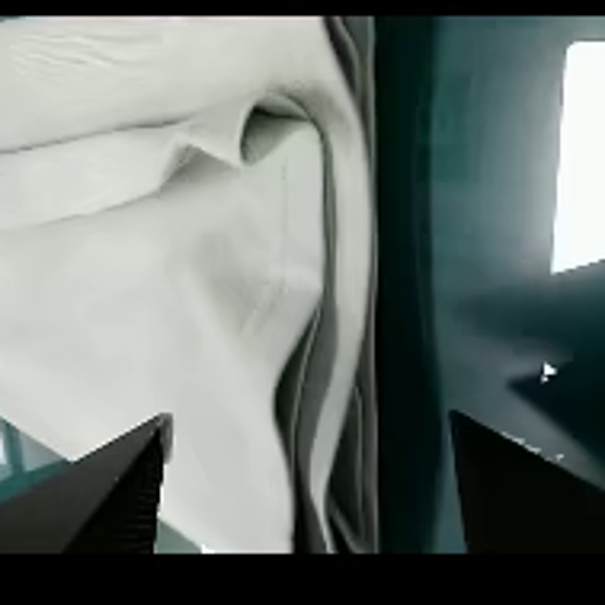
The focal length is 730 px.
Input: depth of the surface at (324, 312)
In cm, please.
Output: 18.8cm
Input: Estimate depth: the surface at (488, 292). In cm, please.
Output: 16.3cm
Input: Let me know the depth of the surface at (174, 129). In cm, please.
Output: 21.1cm
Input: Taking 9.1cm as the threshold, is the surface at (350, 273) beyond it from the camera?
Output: yes
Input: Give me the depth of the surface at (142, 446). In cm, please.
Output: 14.4cm
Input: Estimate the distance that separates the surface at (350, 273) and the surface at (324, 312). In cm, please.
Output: 1.4cm
